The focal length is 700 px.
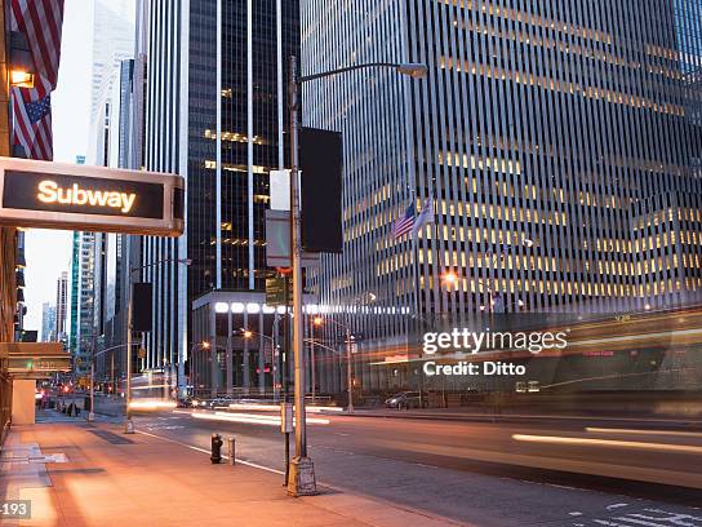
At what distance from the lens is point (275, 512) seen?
13.1 meters

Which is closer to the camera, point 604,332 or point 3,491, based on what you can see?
point 3,491

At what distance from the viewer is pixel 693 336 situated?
1777cm

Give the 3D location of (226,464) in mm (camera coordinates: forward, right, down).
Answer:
(21941, -3902, 6285)

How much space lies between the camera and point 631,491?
15.4 m

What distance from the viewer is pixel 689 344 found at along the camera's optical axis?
17927mm

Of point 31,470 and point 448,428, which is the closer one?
point 31,470

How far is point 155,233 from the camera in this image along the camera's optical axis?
7.02 metres

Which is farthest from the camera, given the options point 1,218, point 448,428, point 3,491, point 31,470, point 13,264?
point 448,428

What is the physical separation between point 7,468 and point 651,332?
751 inches

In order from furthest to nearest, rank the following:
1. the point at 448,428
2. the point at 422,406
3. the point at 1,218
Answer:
the point at 422,406
the point at 448,428
the point at 1,218

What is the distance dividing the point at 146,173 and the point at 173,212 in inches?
18.4

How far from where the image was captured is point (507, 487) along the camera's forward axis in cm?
1644

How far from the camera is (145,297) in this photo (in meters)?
32.0

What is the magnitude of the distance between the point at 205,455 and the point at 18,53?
59.3 feet

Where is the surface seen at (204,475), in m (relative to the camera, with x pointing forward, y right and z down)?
(18.95, -3.97, 5.75)

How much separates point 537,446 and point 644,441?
5081 millimetres

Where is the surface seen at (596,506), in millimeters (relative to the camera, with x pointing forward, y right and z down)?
(13583, 4714, 4666)

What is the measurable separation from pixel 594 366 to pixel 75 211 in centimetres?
1827

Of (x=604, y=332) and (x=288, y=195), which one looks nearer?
(x=288, y=195)

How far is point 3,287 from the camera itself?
71.3 ft

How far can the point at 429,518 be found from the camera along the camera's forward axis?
12343 mm

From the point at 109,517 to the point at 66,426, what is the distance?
126ft
